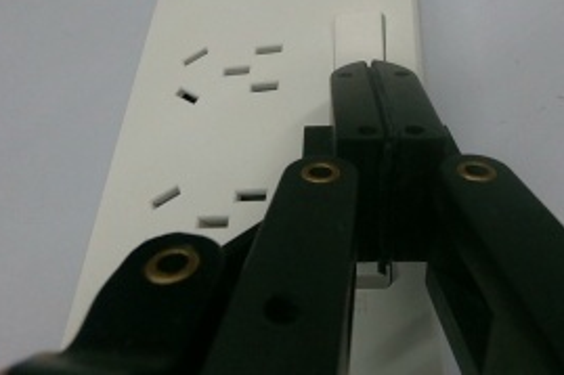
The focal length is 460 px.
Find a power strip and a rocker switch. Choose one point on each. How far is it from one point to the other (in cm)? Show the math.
Power strip: pixel (240, 82), depth ≈ 13.0 cm
Rocker switch: pixel (361, 42), depth ≈ 12.8 cm
Gap in the image plane ≈ 3.6 cm
Depth gap = 13.0 - 12.8 = 0.2 cm
Straight-line distance = √(gap in the image plane² + depth gap²) = √(3.6² + 0.2²) = 3.6 cm
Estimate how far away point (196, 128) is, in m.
0.126
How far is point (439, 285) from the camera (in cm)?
8.1
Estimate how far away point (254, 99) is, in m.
0.127
